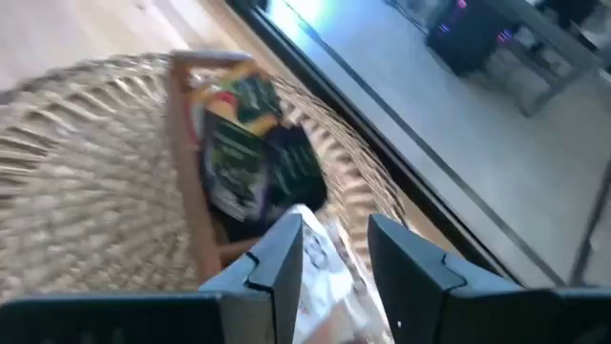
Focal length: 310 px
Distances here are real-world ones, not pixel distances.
how far away is pixel column 280, row 139 from pixel column 351, row 157

around 0.149 m

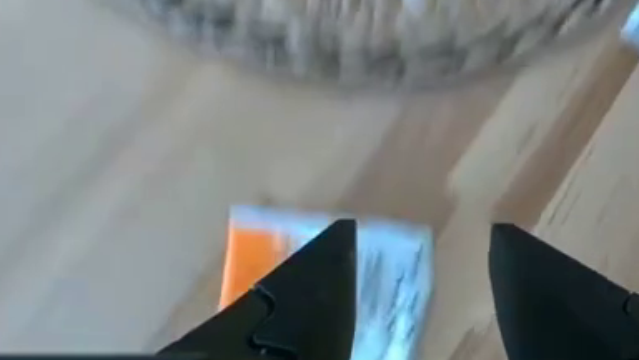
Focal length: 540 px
how far away is pixel column 358, row 50 from pixel column 107, row 215

around 0.119 m

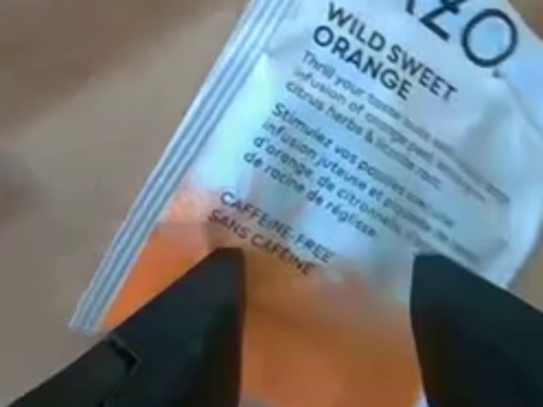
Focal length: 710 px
how far away is pixel column 373, row 298 from pixel column 217, row 362

around 0.030 m

